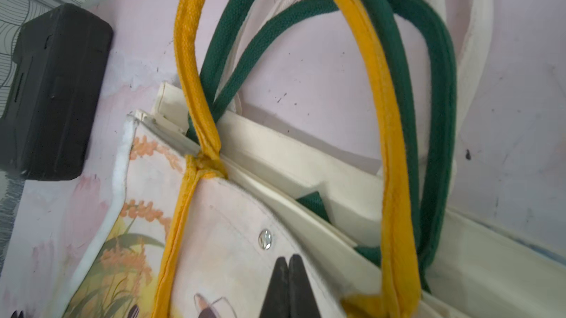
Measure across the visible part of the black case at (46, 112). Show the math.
Actual span: about 22.4 cm
Edges: (27, 178), (77, 7)
Span in pixels = sqrt((77 - 27)^2 + (178 - 7)^2) = 178 px
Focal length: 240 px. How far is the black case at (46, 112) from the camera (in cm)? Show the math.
Distance from the camera = focal length * actual span / span in pixels = 240 * 22.4 / 178 = 30.2 cm
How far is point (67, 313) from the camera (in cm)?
22.6
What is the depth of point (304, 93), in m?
0.187
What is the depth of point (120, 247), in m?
0.212
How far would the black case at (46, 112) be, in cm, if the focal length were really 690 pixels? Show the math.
Distance from the camera = focal length * actual span / span in pixels = 690 * 22.4 / 178 = 86.8 cm
